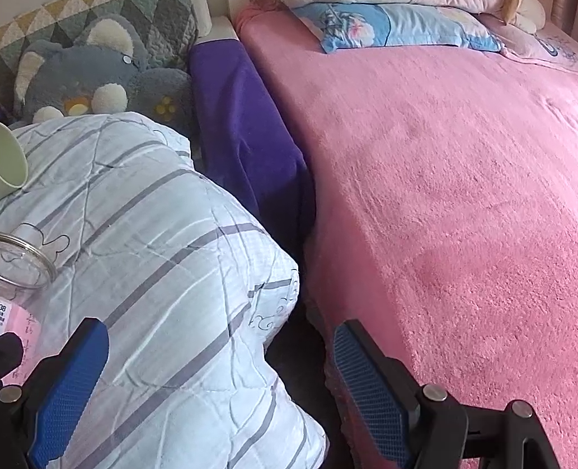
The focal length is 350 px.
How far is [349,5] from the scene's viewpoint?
784 mm

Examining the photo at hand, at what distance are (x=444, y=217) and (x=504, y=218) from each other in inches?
4.21

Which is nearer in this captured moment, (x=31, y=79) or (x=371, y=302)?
(x=371, y=302)

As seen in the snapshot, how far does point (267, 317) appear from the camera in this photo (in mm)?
386

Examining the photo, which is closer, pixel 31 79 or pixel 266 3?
pixel 31 79

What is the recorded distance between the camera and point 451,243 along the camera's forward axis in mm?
421

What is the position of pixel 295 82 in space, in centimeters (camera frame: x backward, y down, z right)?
(-66.6, -31.2, 2.3)

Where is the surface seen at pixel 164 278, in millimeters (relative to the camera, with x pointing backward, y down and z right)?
(-213, 29, -80)

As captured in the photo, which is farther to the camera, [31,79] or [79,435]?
[31,79]

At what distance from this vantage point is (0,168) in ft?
0.866

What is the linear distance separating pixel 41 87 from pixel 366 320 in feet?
3.004

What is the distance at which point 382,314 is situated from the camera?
396mm

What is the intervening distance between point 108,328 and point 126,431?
0.222 feet

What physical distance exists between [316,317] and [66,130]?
0.517 metres

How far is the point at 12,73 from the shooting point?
2.275 ft

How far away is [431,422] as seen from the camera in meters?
0.070

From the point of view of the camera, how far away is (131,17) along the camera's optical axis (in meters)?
0.739

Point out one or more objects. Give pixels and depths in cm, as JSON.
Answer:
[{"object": "pink bed", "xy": [477, 215], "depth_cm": 44.7}, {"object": "quilt", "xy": [169, 299], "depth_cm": 20.4}]
